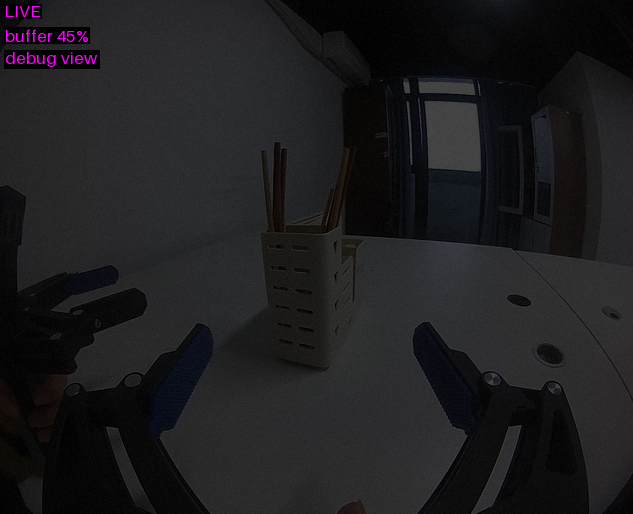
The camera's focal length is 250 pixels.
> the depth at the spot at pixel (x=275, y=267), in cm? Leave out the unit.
24.8
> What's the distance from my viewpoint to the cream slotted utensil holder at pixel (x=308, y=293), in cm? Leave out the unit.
24.7
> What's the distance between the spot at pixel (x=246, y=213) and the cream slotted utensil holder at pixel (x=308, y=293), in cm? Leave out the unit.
101.5
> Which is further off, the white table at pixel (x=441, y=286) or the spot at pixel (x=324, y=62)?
spot at pixel (x=324, y=62)
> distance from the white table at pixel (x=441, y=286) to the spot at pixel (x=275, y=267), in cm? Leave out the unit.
39.5
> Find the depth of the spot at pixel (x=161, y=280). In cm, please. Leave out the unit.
58.2
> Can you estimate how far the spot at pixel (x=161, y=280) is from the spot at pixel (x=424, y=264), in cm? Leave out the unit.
70.3
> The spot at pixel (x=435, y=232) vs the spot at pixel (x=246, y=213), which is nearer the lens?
spot at pixel (x=246, y=213)
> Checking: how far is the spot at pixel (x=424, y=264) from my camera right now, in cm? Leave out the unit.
62.8
